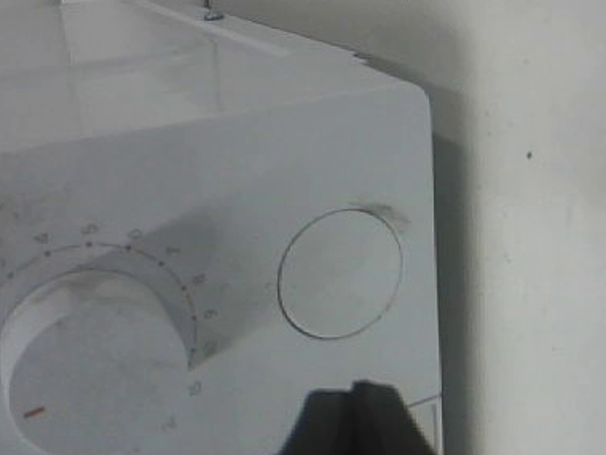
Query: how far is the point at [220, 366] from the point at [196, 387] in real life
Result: 0.7 cm
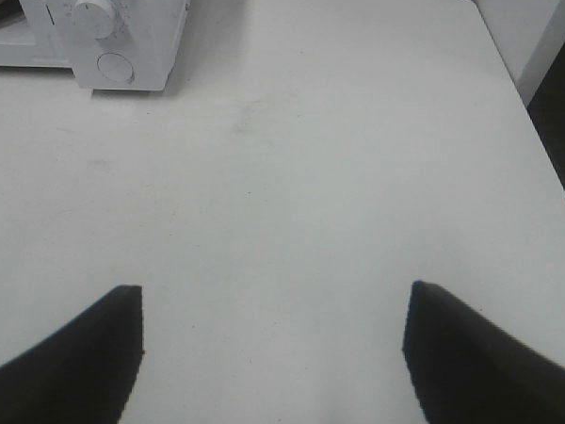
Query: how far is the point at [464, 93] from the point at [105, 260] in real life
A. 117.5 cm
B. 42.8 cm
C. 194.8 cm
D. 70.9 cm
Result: B. 42.8 cm
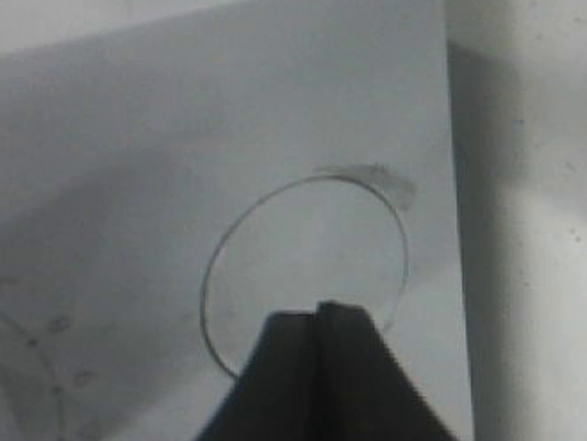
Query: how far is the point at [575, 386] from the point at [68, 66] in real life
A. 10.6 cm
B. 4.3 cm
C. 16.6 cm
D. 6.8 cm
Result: A. 10.6 cm
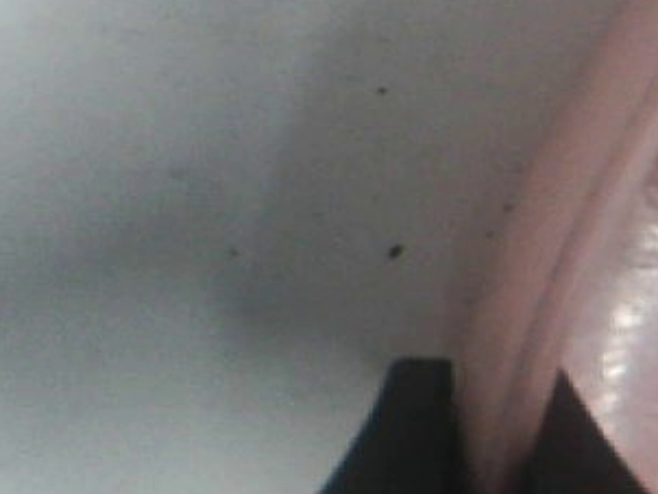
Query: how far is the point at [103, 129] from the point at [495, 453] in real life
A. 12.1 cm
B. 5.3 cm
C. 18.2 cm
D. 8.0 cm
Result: B. 5.3 cm
